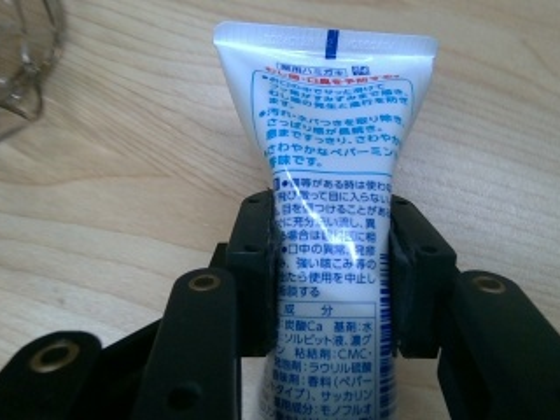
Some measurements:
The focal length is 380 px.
1. Check whether the distance from the camera to the soft toothpaste tube at x=328, y=158 is below 60 mm. (Y/N)
N.
2. Check whether the distance from the camera to the surface at x=420, y=205 is below 260 mm. (Y/N)
Y.
3. Check whether the distance from the camera to the surface at x=30, y=123 is below 100 mm. (Y/N)
N.
4. Check whether the distance from the camera to the surface at x=466, y=217 is below 70 mm. (Y/N)
N.
5. Check whether the distance from the camera to the surface at x=228, y=165 is below 200 mm. (Y/N)
Y.
6. Check whether the distance from the camera to the surface at x=163, y=130 is below 300 mm. (Y/N)
Y.
